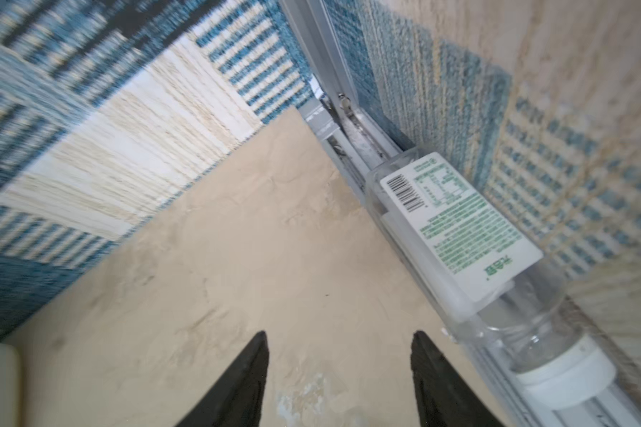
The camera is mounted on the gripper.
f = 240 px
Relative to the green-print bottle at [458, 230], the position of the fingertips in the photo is lower.
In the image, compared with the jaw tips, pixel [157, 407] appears lower.
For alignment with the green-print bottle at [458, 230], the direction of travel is right.
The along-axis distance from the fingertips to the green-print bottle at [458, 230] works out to 2.7 inches.
